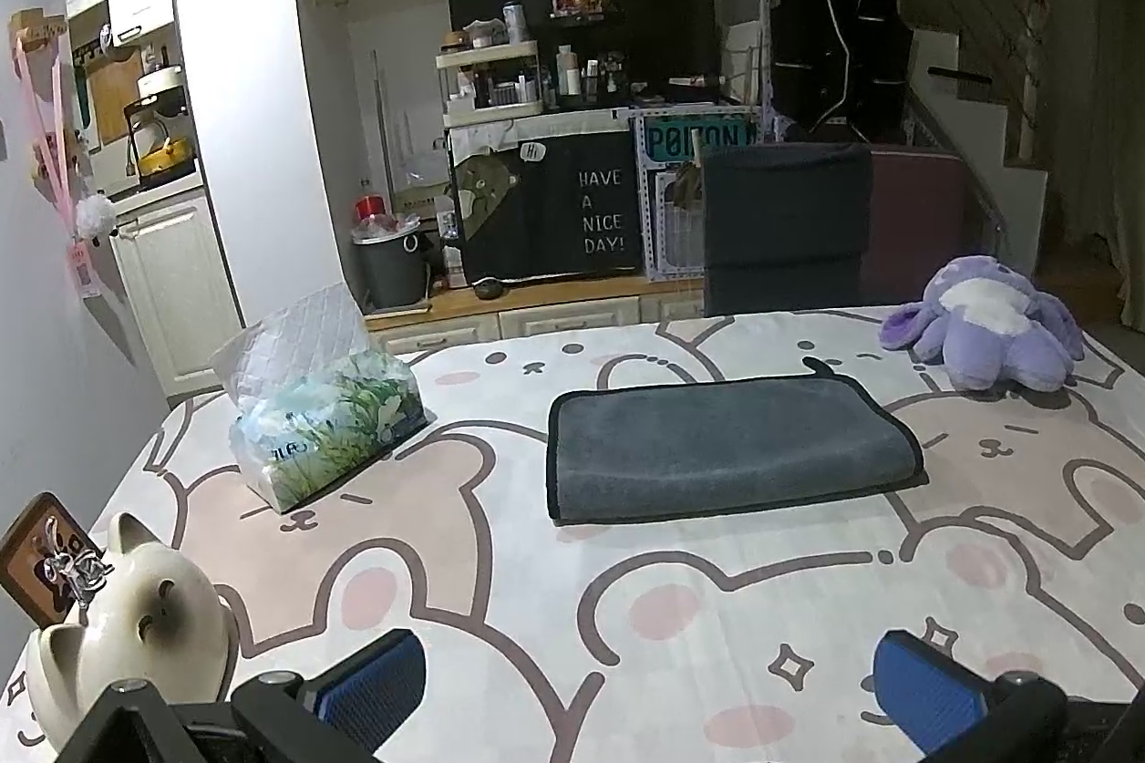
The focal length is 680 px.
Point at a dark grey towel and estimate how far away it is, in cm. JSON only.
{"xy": [729, 444], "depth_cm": 55.7}
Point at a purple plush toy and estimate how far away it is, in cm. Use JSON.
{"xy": [989, 337], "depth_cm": 60.7}
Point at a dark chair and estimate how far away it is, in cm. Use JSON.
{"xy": [784, 228], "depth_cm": 132.2}
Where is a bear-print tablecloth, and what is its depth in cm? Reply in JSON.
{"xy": [652, 634], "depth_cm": 41.8}
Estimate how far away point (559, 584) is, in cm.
45.5
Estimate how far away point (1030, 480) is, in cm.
51.8
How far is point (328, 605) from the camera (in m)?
0.443
